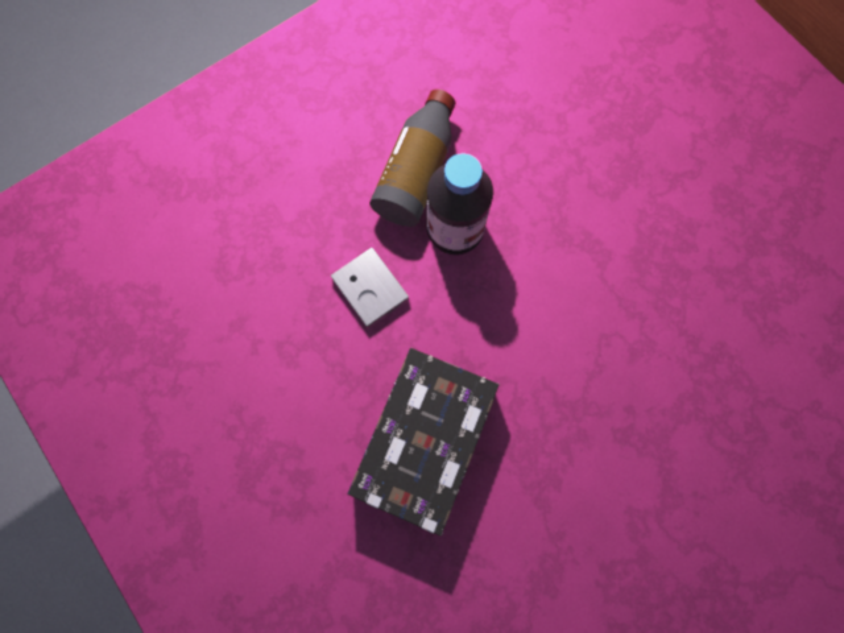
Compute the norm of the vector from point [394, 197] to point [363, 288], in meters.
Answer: 0.093 m.
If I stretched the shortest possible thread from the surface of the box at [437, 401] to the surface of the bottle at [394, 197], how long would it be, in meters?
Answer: 0.128 m.
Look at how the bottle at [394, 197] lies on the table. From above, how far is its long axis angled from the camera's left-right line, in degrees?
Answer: 69 deg.
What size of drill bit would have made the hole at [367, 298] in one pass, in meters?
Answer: 0.019 m.
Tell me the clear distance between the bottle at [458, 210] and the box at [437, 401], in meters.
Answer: 0.110 m.
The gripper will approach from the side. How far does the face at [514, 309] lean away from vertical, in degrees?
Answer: 90 deg.
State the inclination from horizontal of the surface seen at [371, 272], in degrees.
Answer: 0 deg.
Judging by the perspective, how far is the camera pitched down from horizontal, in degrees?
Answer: 76 deg.
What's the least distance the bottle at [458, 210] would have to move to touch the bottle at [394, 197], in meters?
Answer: 0.005 m.
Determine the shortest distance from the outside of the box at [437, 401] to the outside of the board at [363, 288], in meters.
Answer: 0.046 m.
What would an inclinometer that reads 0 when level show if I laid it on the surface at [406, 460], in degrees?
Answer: 0 deg.
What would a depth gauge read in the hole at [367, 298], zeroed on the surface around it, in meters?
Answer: 0.004 m.
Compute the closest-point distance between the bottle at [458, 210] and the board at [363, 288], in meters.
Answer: 0.054 m.
